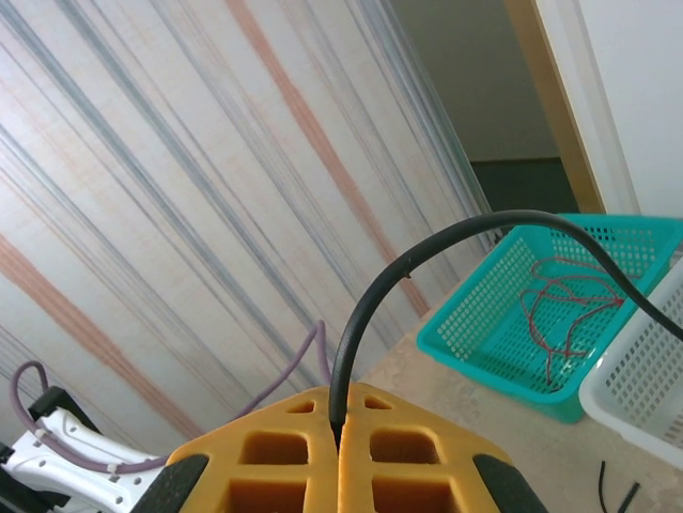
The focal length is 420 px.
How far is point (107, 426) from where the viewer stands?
71.8 centimetres

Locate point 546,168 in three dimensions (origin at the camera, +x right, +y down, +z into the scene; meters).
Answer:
(1.349, -0.579, 2.757)

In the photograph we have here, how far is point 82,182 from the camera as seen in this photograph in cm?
64.6

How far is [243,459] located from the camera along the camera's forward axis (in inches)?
2.59

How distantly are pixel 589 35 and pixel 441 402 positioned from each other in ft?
2.024

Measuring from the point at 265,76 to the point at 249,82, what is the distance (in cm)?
3.2

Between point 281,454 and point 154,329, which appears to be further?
point 154,329

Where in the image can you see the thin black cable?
[339,381]

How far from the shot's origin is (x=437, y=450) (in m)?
0.067

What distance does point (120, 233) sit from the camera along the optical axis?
0.680 m

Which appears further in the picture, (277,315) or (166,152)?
(277,315)

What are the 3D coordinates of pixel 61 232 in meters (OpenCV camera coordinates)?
(-0.433, -0.037, 0.643)

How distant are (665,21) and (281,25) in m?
0.574

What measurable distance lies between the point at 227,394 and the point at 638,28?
2.906 feet

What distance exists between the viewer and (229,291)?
77.5 centimetres

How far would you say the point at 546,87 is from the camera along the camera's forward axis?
739 millimetres

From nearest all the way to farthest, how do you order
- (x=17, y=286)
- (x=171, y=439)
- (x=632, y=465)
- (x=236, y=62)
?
(x=632, y=465) → (x=17, y=286) → (x=236, y=62) → (x=171, y=439)

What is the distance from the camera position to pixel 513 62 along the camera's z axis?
8.100 ft
